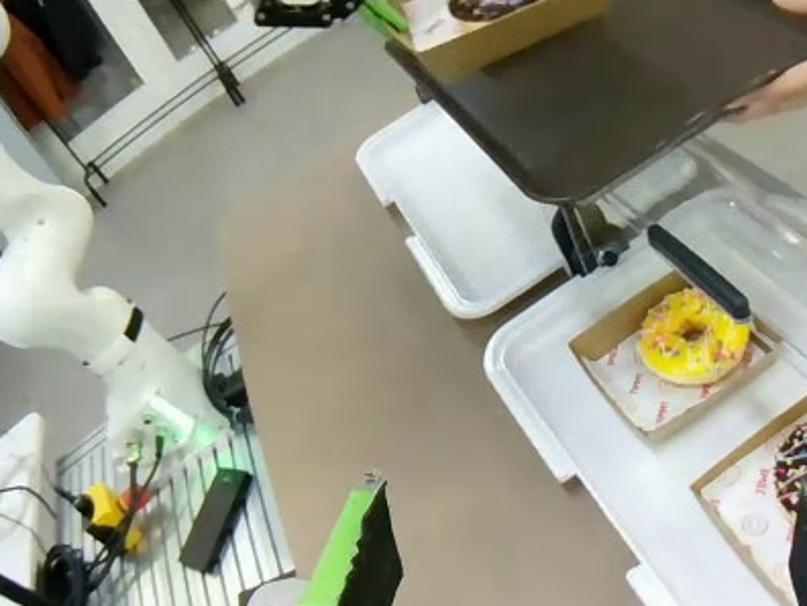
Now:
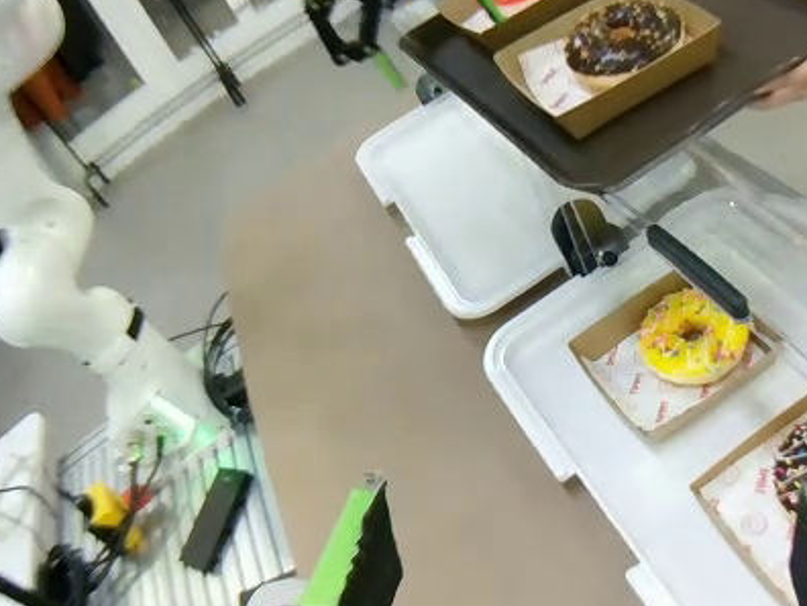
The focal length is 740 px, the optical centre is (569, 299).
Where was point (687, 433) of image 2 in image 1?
[688, 433]
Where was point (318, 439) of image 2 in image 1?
[318, 439]
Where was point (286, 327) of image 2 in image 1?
[286, 327]
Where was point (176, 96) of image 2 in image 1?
[175, 96]
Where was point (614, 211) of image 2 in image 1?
[614, 210]
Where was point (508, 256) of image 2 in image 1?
[509, 255]
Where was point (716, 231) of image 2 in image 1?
[717, 231]
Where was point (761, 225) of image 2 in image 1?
[761, 225]
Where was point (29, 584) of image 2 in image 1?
[28, 584]
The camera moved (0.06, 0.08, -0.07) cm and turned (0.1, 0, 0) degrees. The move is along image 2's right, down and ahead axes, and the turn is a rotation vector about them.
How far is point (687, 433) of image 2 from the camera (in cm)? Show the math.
Match in image 1: (688, 433)
Lens distortion: small
Corrected for the turn = (688, 433) rotated by (-0.1, 0, 0) degrees = (688, 434)
Disparity in x = 688 − 687 = 1 px, too small to triangulate
Depth by eye ≈ 57.0 cm
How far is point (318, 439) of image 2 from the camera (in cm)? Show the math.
Match in image 1: (318, 439)
Lens distortion: too large to triangulate
Depth by eye ≈ 70.7 cm
